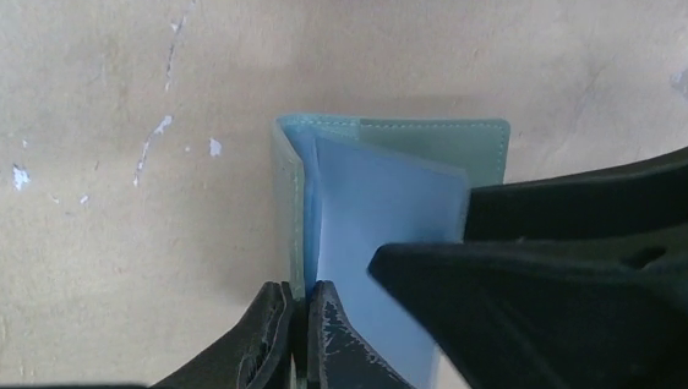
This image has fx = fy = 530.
Does the pale blue inner leaf seen at (380,213) lie beyond 6 inches of the camera? Reply YES or NO. YES
Based on this photo, what's the distance between the pale blue inner leaf seen at (380,213) and pixel (140,42) in inches? 4.2
Which one's nearer, pixel (131,373) or pixel (677,355)? pixel (677,355)
